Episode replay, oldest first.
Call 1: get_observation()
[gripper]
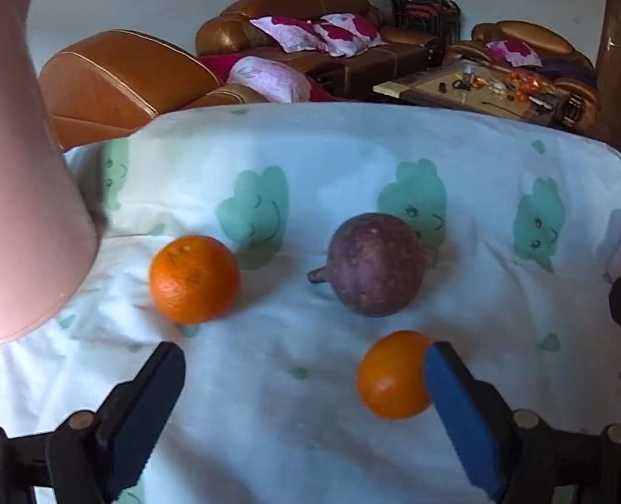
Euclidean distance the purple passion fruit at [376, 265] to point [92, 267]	17.9 cm
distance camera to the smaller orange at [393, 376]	12.4 cm
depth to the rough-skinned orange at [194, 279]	15.6 cm
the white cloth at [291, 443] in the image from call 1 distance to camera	12.8 cm
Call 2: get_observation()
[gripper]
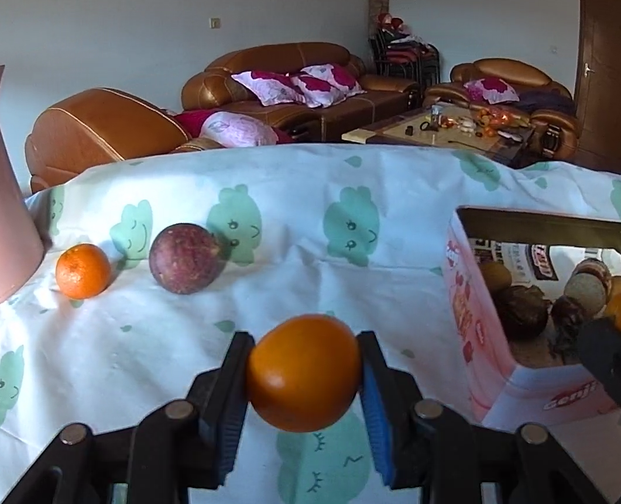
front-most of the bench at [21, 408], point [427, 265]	The bench at [21, 408]
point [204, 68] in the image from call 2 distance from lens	240.1 cm
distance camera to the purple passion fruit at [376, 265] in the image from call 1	15.1 cm
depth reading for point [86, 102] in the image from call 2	99.9 cm
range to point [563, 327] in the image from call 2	17.1 cm
